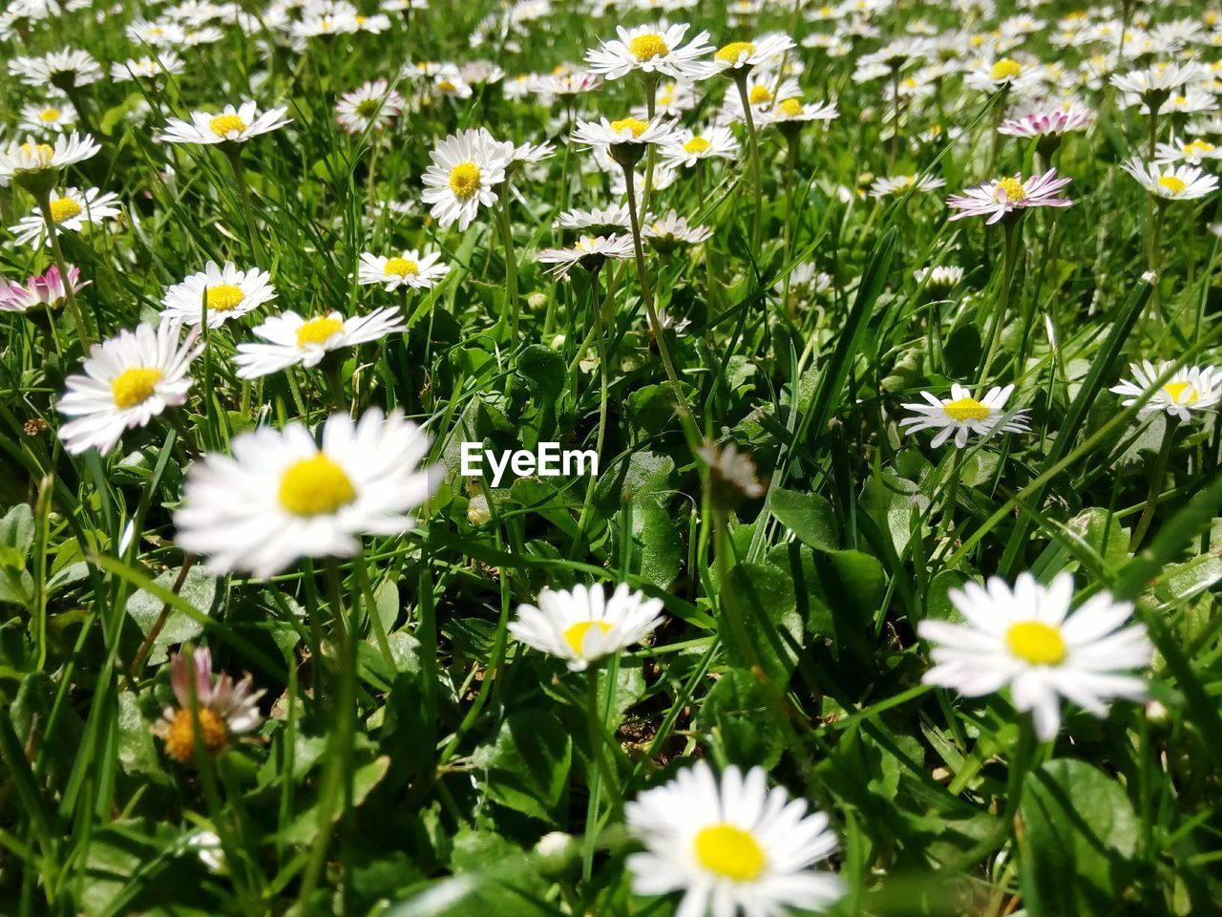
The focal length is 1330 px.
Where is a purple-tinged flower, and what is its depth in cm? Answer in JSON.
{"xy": [1008, 196], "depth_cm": 21.2}
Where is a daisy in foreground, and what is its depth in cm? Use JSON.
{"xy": [304, 492], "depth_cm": 13.3}
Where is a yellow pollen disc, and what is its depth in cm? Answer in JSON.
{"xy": [315, 487], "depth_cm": 13.3}
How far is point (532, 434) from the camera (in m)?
0.208
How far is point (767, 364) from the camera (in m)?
0.231
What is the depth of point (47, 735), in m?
0.152
